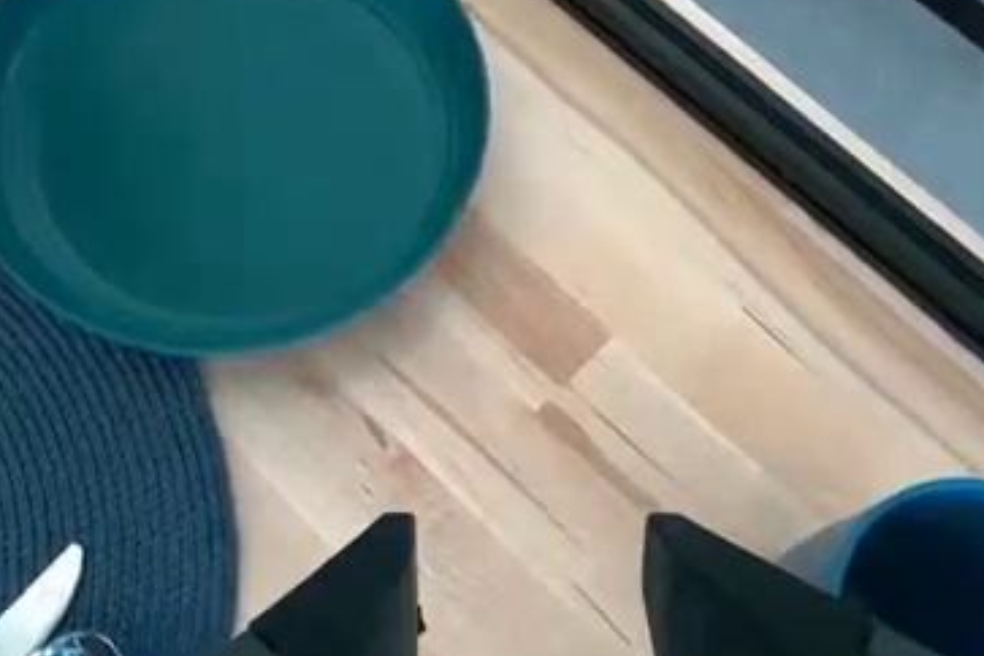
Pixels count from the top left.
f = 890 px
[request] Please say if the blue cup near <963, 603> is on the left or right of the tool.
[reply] right
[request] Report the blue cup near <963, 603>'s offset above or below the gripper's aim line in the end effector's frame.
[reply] 102 millimetres down
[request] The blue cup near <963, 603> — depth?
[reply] 282 millimetres
